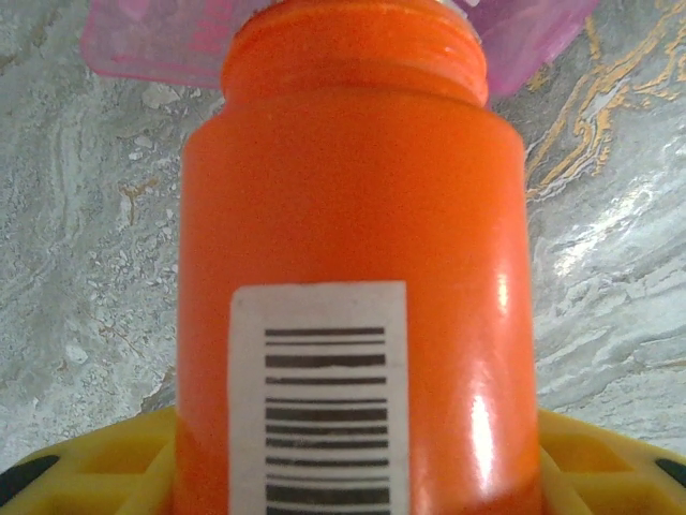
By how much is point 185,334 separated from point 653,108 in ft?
0.362

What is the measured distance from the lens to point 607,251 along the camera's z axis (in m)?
0.115

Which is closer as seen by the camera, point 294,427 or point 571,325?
point 294,427

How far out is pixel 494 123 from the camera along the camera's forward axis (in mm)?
62

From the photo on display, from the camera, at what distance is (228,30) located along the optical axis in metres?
0.104

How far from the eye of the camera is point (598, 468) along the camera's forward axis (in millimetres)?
67

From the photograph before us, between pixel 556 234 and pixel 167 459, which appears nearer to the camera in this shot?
pixel 167 459

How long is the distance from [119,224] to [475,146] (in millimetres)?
126

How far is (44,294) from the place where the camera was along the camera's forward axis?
6.53 inches

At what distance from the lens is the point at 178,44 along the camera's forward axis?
10.8cm

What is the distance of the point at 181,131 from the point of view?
120mm

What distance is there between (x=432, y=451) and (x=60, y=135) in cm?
14.0

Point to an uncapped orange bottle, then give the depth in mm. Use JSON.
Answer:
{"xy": [354, 215], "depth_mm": 54}

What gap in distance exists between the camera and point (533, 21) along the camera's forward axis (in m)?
0.092

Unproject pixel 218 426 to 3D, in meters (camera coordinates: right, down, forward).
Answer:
(-0.017, 0.022, 0.055)

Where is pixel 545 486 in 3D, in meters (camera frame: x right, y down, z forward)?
(0.029, 0.033, 0.061)

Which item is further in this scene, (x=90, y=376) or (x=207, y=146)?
(x=90, y=376)

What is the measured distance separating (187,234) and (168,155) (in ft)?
0.241
